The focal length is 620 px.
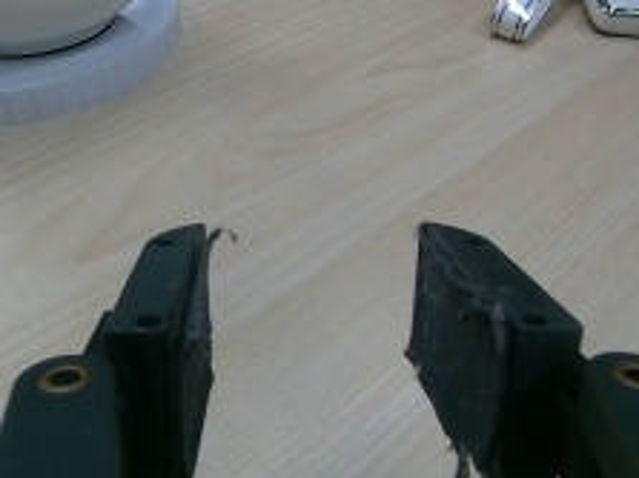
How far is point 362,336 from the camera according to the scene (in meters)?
0.179

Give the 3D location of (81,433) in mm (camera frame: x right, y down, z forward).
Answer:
(-23, 19, 59)

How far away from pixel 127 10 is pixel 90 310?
17.9 cm

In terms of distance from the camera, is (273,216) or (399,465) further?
(273,216)

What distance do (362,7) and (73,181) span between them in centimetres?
20.2

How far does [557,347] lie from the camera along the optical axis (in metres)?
0.074

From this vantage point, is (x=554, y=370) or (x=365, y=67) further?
(x=365, y=67)

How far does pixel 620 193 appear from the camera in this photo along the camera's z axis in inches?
9.35

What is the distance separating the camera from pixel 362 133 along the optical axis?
0.837 ft

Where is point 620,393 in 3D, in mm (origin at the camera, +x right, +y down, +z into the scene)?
(31, 16, 67)

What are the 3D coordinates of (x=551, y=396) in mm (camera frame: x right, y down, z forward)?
(27, 19, 76)

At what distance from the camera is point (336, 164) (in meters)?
0.238

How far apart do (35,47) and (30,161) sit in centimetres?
5.8

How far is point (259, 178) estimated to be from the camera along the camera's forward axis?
0.228 metres

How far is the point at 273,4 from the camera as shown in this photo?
1.123 ft

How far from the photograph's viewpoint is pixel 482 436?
8.1 centimetres

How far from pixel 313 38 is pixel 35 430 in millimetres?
283

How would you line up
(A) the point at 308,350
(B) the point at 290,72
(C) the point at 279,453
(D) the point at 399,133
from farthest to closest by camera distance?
(B) the point at 290,72 > (D) the point at 399,133 > (A) the point at 308,350 > (C) the point at 279,453

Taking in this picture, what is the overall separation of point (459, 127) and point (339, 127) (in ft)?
0.165

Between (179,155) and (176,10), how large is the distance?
4.15 inches

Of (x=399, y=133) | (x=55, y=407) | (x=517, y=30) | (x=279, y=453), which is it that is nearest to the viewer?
(x=55, y=407)

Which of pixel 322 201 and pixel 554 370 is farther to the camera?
pixel 322 201

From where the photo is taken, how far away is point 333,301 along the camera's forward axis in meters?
0.187
